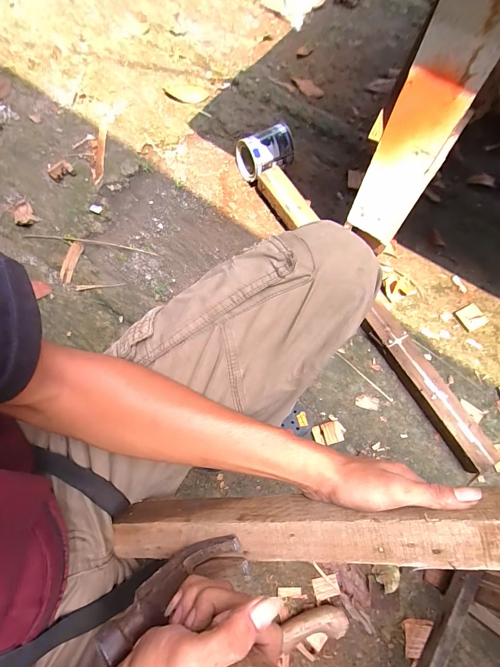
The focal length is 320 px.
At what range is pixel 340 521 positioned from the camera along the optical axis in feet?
0.834

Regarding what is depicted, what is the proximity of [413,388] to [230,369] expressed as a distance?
56.4cm

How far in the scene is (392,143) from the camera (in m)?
0.624

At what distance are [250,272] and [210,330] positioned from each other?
0.214 ft

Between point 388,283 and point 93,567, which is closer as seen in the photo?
point 93,567

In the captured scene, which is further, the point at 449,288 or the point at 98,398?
the point at 449,288

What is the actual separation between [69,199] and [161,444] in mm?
904

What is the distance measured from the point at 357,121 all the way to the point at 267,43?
0.471 meters

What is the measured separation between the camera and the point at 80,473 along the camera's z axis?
0.295m

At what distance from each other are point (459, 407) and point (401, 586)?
0.386 metres

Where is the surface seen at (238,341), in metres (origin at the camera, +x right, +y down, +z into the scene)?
(-0.011, 0.010, 0.302)

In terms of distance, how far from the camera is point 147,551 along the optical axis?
30.6 centimetres

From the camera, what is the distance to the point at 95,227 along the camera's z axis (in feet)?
2.918

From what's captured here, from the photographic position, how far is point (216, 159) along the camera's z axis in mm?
1034

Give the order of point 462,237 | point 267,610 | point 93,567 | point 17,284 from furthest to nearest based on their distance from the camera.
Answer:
point 462,237 > point 93,567 > point 17,284 > point 267,610

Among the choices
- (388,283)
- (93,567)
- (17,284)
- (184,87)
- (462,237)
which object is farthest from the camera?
(184,87)

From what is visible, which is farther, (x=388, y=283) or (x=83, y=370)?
(x=388, y=283)

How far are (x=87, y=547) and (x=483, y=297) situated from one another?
3.290ft

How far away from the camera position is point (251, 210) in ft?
3.166

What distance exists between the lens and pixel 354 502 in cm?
25.5

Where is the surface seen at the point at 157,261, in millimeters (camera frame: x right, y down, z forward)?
(-243, -181, 860)

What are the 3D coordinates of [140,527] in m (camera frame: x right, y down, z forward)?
(-0.116, 0.206, 0.308)

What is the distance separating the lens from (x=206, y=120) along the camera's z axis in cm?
108.1
